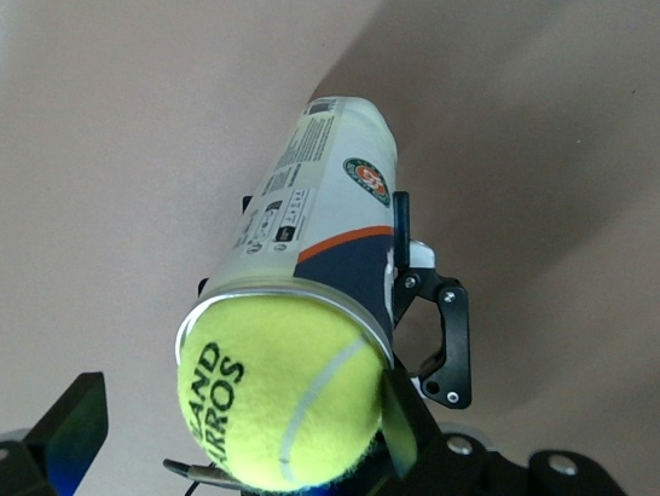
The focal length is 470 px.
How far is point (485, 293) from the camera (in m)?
0.362
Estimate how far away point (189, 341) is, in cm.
14.6
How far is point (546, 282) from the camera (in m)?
0.348
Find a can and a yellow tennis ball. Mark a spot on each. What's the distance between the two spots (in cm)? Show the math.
Can: pixel (314, 241), depth ≈ 15.8 cm
Yellow tennis ball: pixel (279, 374), depth ≈ 12.9 cm
Gap across the image ≈ 3.7 cm
Depth gap = 15.8 − 12.9 = 2.9 cm
Straight-line distance = √(gap across the image² + depth gap²) = √(3.7² + 2.9²) = 4.7 cm
